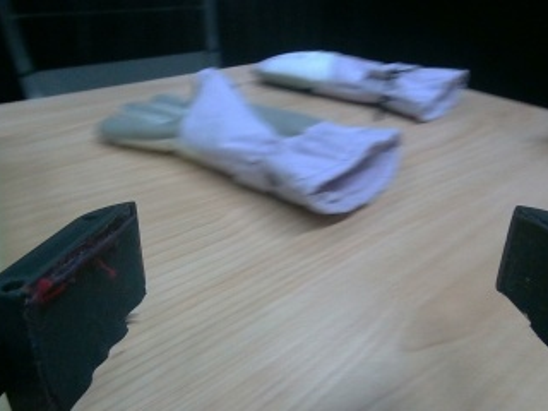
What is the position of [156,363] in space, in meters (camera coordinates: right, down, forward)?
(-0.046, 0.062, 0.148)

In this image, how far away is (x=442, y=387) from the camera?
13.7cm

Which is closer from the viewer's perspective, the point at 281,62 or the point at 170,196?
the point at 170,196

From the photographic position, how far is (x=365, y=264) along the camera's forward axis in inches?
7.68

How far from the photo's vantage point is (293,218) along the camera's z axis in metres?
0.23

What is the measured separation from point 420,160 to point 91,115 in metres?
0.33

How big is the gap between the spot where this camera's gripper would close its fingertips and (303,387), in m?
0.07

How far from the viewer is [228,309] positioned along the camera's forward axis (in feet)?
0.56

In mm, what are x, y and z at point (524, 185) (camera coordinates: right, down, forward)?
(183, -14, 263)

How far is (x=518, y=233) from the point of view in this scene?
8.2 centimetres

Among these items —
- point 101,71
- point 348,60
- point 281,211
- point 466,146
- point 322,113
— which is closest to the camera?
point 281,211

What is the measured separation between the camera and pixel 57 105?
1.384 ft

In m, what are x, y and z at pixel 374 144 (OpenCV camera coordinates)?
(0.063, -0.038, 0.231)

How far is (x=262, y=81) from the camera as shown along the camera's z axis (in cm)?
50.0

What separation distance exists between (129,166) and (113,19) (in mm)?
1340

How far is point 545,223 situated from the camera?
0.249 feet

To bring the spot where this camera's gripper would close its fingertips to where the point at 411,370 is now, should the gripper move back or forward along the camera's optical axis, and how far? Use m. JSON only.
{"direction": "forward", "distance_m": 0.030}

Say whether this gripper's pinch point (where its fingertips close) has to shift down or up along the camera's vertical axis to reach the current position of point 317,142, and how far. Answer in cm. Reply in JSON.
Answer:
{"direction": "up", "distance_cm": 4.8}

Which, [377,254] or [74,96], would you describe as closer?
[377,254]

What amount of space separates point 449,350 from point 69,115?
0.41 meters

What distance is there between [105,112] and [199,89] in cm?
15.7

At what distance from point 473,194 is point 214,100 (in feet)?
0.66

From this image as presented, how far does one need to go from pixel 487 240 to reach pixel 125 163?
0.26 metres

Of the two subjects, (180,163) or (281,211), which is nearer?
(281,211)

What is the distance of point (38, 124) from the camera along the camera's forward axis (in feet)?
1.23

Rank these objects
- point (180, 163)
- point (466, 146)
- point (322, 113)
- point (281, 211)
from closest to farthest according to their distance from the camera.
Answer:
point (281, 211) < point (180, 163) < point (466, 146) < point (322, 113)

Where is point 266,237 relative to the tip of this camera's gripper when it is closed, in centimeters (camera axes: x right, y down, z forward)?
(-1.8, 1.1, 10.4)
